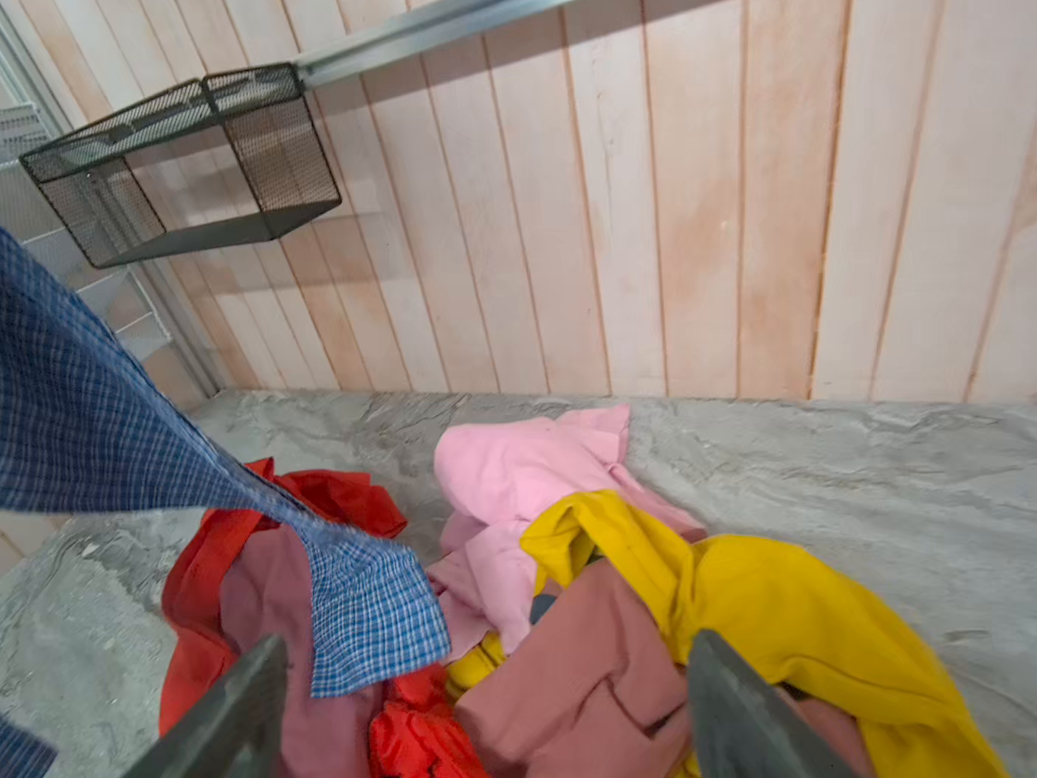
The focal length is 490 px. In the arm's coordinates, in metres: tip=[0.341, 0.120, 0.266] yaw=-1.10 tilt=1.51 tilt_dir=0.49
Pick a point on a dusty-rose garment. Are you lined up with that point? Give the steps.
Dusty-rose garment: at (584, 694)
Spot straight below the gripper: below the picture
Gap right in the picture ≈ 0.008 m
Gap up in the picture ≈ 0.090 m
Picture right, in the arm's axes = (cos(yaw), sin(yaw)) = (cos(-1.10), sin(-1.10)) = (0.454, -0.891)
Picture up, in the arm's axes = (-sin(yaw), cos(yaw)) = (0.891, 0.454)
Move = gap right * picture right + gap up * picture up = 0.008 * (0.454, -0.891) + 0.090 * (0.891, 0.454) = (0.084, 0.034) m
Target = tip + move = (0.341, 0.120) + (0.084, 0.034) = (0.425, 0.154) m
Distance to move = sqrt(0.084^2 + 0.034^2) = 0.091 m
Lined up (within 0.02 m)? 0.091 >= 0.02, so no
